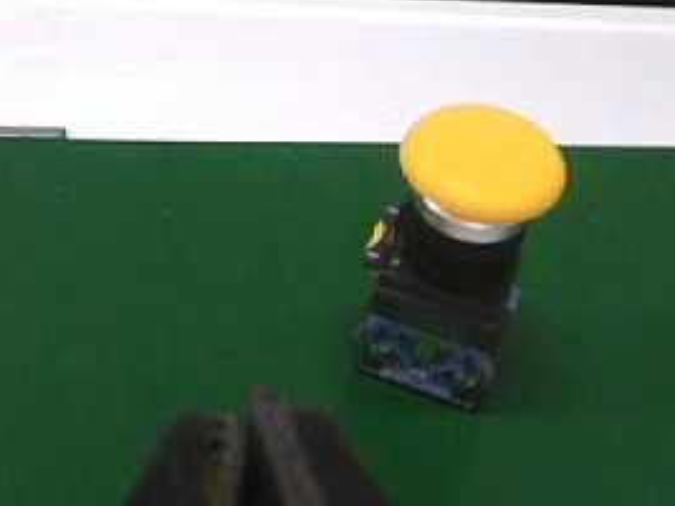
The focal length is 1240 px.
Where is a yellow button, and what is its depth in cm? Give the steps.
Pixel: (481, 163)
Opposite edges: (403, 164), (565, 164)
Size in pixels = 565 - 403 = 162 px
Real size ~ 3.8 cm
Depth = focal length * real size / size in pixels = 1240 * 3.8 / 162 = 29.1 cm
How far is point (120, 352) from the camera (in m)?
0.336
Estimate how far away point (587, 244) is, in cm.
37.8
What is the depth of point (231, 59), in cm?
54.3
